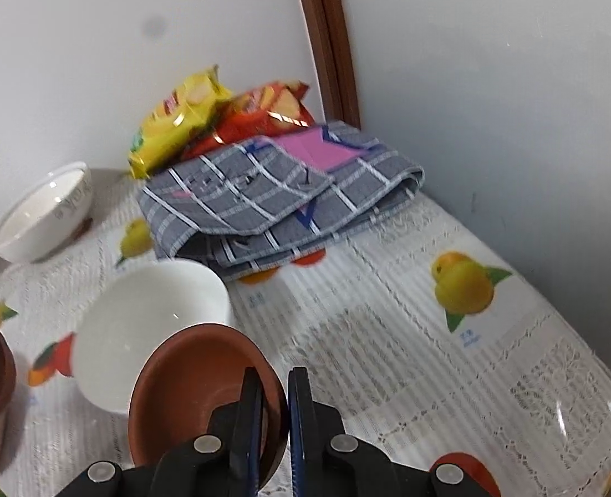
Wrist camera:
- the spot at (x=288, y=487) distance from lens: 17 cm.
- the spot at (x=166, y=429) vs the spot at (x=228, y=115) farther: The spot at (x=228, y=115).
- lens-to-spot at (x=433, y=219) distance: 32 cm.
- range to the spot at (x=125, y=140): 51 cm.
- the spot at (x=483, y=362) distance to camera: 21 cm.
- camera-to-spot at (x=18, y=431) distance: 20 cm.
